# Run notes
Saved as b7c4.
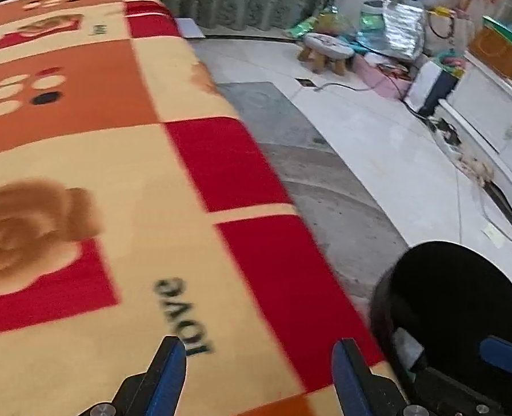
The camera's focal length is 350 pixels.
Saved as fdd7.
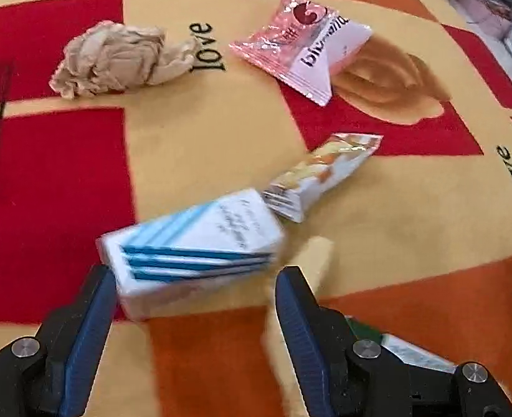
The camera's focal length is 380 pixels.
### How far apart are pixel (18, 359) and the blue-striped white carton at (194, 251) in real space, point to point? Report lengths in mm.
86 millimeters

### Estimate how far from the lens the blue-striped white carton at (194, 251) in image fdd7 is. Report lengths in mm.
146 millimeters

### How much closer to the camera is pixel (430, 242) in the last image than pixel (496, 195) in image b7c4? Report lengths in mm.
1116 millimeters

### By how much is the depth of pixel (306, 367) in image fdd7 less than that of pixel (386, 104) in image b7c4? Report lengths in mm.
1583 millimeters

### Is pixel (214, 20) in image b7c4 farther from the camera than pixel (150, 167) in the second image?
yes

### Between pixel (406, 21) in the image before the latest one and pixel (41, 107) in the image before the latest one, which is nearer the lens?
pixel (41, 107) in the image before the latest one

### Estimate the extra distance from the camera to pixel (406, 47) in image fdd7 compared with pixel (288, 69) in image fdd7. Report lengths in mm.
77 millimeters

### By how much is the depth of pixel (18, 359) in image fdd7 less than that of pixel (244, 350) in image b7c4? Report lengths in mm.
124 millimeters

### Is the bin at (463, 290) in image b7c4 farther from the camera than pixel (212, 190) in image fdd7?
yes

